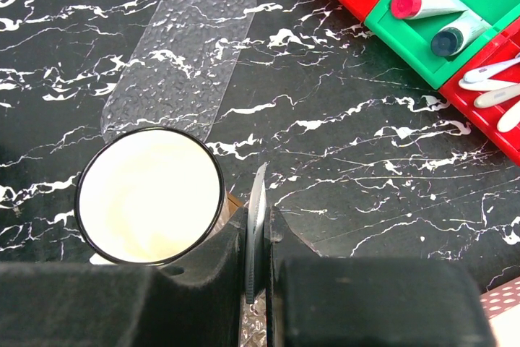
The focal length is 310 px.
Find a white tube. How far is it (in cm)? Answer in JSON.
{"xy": [460, 32], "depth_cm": 32.2}
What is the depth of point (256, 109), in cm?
35.5
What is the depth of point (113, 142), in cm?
19.9
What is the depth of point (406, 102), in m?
0.375
